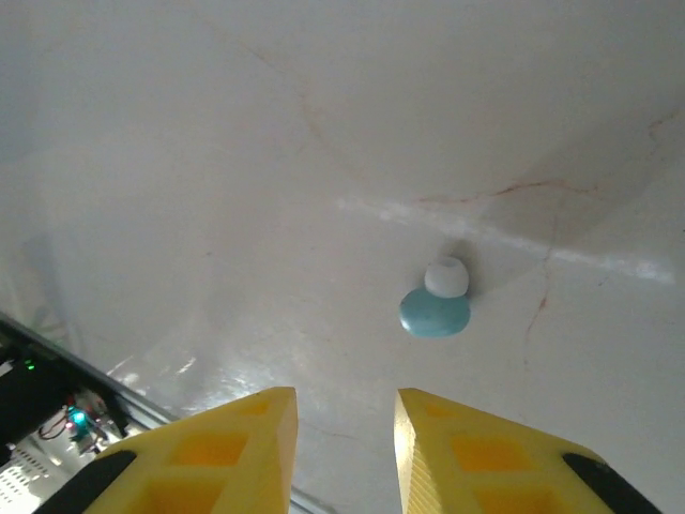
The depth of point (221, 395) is 26 cm.
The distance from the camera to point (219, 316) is 21 cm.
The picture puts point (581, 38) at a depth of 8 cm.
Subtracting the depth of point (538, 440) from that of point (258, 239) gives 10 cm.
